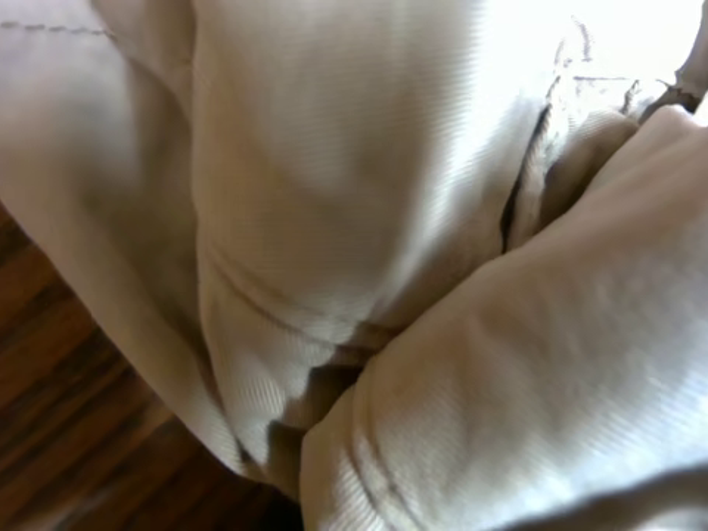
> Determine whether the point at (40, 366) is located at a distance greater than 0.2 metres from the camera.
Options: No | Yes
No
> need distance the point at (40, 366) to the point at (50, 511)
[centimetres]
2.7 centimetres
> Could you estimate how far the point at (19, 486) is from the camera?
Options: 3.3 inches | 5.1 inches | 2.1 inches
3.3 inches
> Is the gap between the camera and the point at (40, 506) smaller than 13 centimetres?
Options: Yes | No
Yes
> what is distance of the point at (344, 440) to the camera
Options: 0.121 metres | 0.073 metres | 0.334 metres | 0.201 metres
0.073 metres
